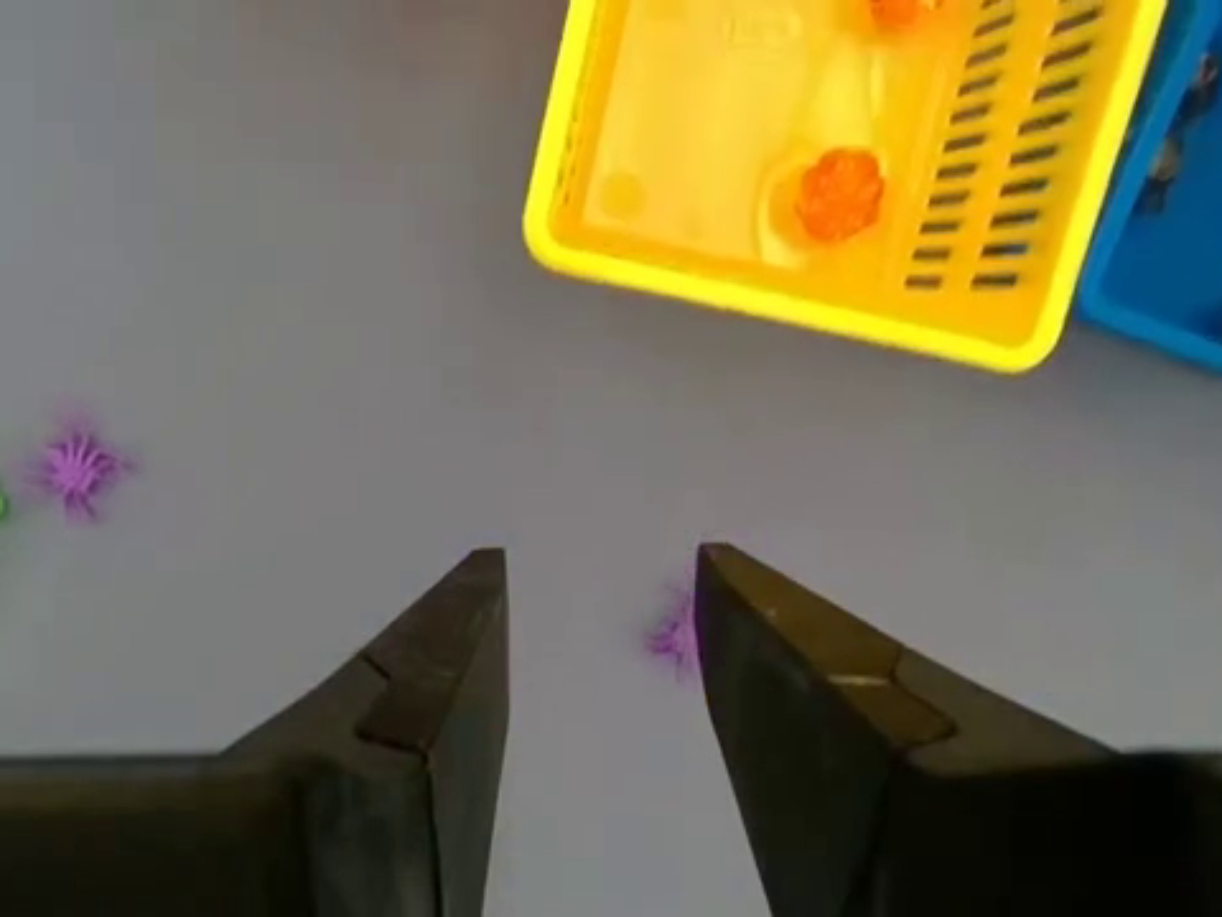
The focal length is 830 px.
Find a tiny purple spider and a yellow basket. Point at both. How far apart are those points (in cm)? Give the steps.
Tiny purple spider: pixel (670, 640), depth ≈ 23.5 cm
Yellow basket: pixel (711, 90), depth ≈ 21.1 cm
Offset across the image ≈ 14.6 cm
Depth offset = 23.5 - 21.1 = 2.4 cm
Straight-line distance = √(offset across the image² + depth offset²) = √(14.6² + 2.4²) = 14.8 cm
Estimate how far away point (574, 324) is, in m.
0.222
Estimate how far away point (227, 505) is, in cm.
22.6
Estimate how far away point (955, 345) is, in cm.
16.7
